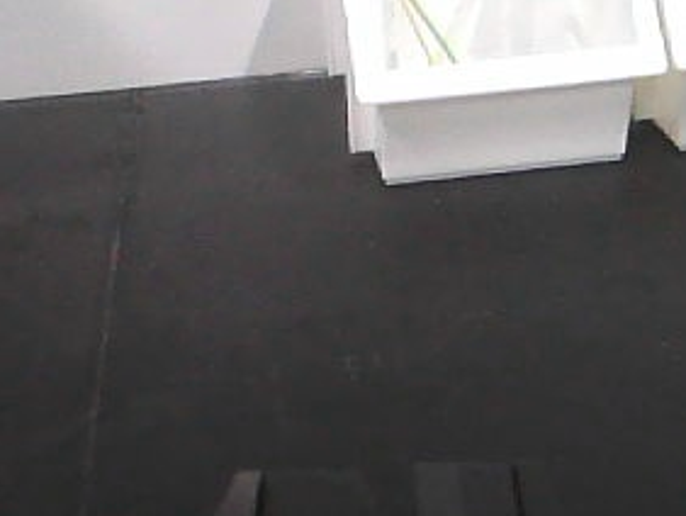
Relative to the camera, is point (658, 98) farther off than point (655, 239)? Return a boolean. true
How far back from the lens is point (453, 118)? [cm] Looks like 61.0 cm.
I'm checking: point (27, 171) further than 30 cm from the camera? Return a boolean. true
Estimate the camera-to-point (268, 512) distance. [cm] The depth is 10.8 cm.
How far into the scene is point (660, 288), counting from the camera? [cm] Looks like 51.1 cm.
